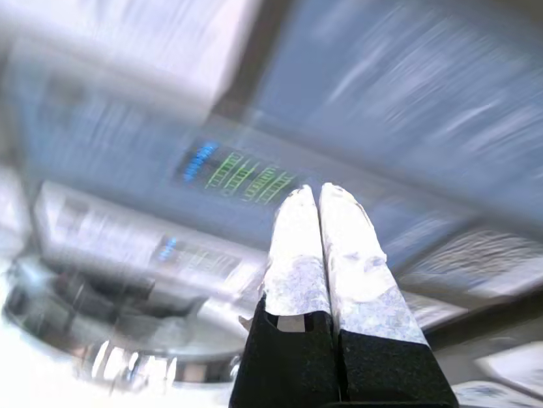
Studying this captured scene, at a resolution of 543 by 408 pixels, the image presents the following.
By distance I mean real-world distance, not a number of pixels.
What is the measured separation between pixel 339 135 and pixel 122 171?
0.452ft

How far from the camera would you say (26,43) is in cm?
19.6

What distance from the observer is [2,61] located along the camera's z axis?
0.678 ft

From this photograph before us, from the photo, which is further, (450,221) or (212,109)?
(450,221)

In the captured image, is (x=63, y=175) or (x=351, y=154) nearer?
(x=351, y=154)

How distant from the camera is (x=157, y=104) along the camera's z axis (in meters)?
0.22

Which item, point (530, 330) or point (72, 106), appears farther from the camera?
point (530, 330)

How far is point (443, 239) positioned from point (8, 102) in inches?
11.11

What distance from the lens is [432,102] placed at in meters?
0.19

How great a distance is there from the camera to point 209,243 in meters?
0.33

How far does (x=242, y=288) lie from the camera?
40.2 centimetres

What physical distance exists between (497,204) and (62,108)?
25.5 centimetres

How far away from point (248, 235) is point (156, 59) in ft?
0.50

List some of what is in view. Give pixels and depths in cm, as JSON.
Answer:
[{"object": "lit control panels", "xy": [234, 173], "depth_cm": 25.4}]

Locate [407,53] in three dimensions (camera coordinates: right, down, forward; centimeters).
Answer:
(5.7, -6.2, 17.5)

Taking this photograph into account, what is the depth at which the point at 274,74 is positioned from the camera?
191 millimetres

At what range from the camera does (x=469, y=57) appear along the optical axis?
173 mm

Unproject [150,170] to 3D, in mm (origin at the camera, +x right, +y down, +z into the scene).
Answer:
(-74, -20, 262)
